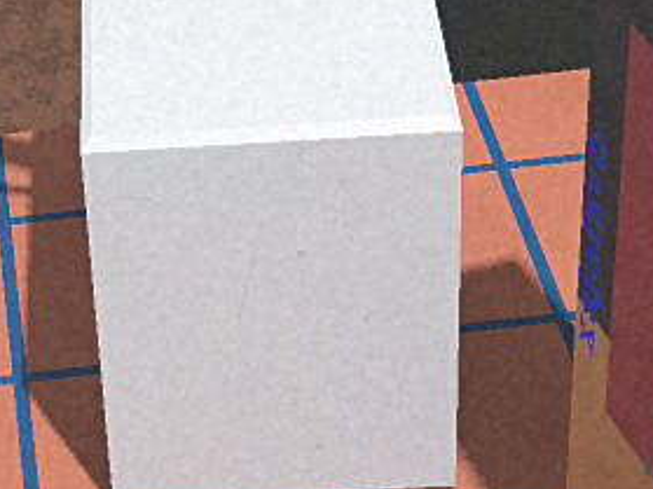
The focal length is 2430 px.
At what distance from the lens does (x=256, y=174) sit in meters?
0.442

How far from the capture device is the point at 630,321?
0.422 m

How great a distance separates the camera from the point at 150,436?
18.79 inches

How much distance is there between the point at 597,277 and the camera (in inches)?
17.02

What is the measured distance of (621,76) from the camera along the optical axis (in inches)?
15.89

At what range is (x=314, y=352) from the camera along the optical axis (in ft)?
1.535

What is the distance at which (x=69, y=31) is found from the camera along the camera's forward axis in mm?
2327
